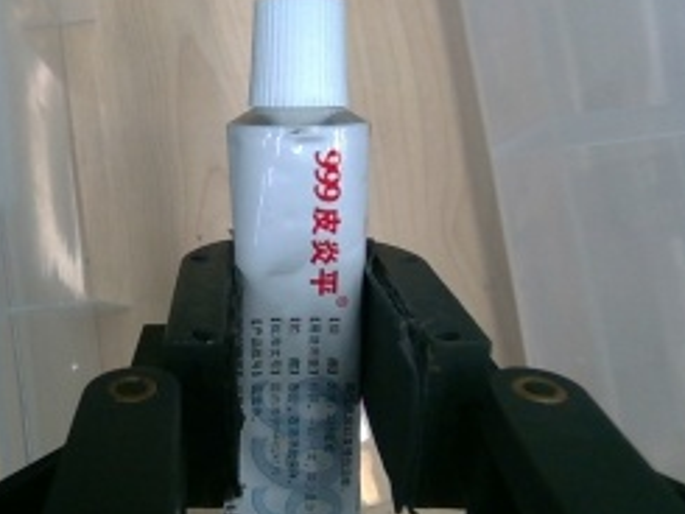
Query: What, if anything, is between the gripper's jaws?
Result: A white tube with a ribbed white cap is between the jaws.
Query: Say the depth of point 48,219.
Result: around 22.6 cm
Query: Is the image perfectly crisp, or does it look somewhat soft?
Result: The image looks somewhat soft, with the small details blurred.
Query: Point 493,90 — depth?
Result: around 27.1 cm
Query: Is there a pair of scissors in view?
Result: No, there are no scissors in view.
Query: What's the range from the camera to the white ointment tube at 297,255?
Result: around 9.0 cm
